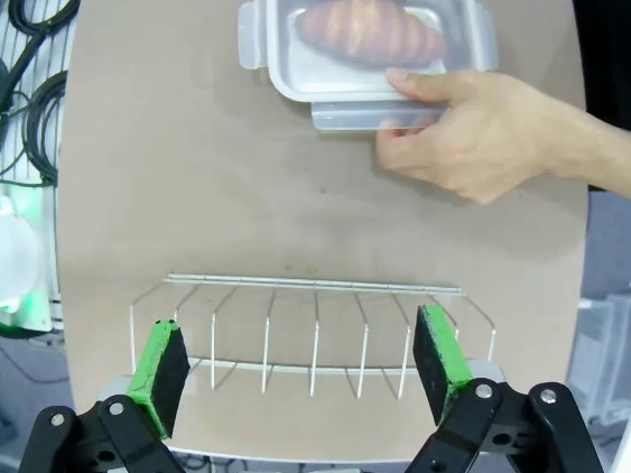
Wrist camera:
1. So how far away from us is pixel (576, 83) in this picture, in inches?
approx. 15.3 inches
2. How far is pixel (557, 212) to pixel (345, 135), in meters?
approx. 0.249 meters
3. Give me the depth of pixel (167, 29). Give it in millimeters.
approx. 401 millimeters
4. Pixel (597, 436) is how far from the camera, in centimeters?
approx. 125.8 centimeters
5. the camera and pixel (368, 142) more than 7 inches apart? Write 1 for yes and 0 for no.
1
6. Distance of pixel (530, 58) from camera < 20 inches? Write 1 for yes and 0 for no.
1
